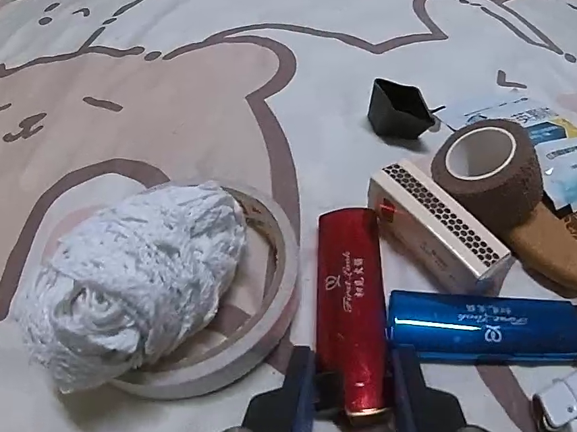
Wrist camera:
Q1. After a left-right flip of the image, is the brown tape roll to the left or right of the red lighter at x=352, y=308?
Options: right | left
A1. left

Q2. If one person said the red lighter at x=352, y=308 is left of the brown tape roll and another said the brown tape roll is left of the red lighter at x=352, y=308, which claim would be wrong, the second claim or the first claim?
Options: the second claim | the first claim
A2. the second claim

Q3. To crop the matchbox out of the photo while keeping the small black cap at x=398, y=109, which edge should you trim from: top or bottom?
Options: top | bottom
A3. bottom

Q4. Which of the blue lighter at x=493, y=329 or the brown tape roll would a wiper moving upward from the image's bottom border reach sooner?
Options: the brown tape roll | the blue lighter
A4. the blue lighter

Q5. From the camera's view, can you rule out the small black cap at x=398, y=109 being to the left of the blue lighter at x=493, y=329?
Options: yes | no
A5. no

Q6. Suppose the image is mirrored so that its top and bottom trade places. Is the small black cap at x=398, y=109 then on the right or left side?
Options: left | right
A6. right

